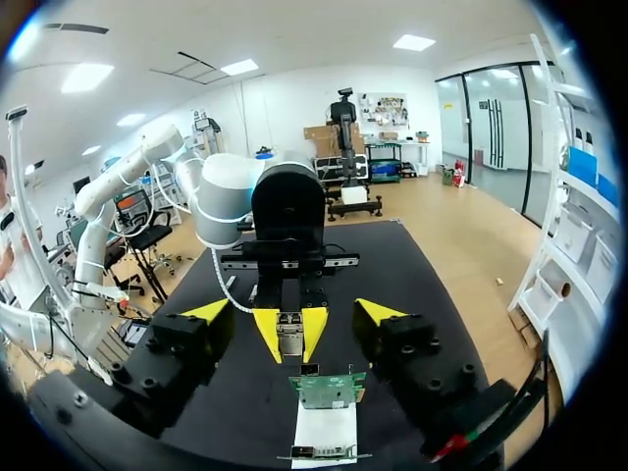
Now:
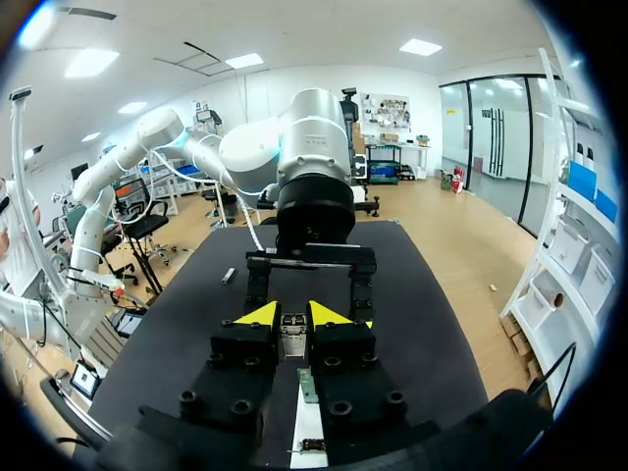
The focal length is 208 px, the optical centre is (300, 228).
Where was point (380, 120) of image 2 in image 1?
[378, 118]
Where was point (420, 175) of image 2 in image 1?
[421, 171]
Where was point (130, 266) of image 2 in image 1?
[136, 277]
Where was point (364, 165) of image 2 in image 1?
[365, 165]
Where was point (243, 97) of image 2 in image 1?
[241, 104]
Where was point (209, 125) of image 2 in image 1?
[208, 133]
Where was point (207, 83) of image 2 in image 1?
[204, 92]
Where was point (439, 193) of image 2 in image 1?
[441, 189]
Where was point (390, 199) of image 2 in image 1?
[392, 198]
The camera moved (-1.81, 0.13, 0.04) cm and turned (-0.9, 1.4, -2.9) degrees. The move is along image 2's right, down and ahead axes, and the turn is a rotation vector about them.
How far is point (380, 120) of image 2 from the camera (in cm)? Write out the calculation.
Same point in image 1: (378, 118)
Lens distortion: too large to triangulate
Depth ≈ 333.7 cm
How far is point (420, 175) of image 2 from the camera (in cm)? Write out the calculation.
Same point in image 1: (421, 171)
Lens distortion: too large to triangulate
Depth ≈ 363.4 cm
